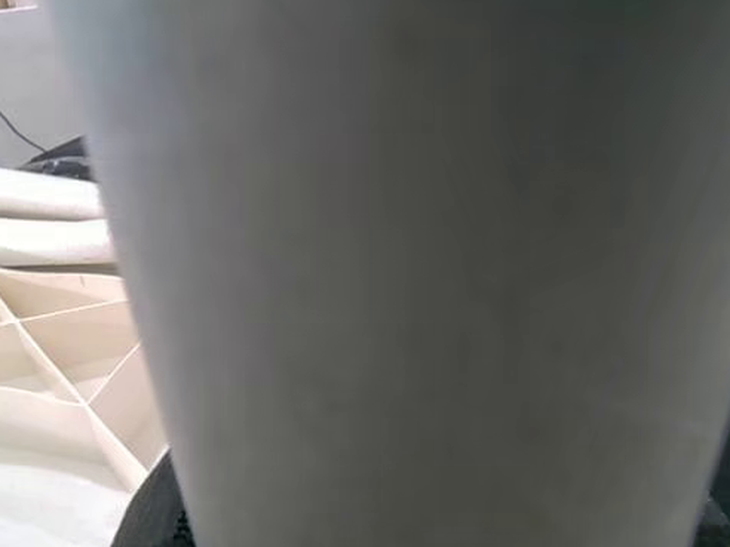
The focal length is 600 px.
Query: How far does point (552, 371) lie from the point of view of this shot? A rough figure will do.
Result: 5 cm
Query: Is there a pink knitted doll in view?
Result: No, there is no pink knitted doll in view.
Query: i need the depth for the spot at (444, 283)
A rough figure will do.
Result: 4 cm
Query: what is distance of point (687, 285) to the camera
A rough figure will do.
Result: 5 cm
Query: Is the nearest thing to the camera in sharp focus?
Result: No, it is blurry.
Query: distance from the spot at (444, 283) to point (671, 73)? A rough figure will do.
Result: 2 cm
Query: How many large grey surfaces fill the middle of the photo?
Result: One large grey surface fills the middle.
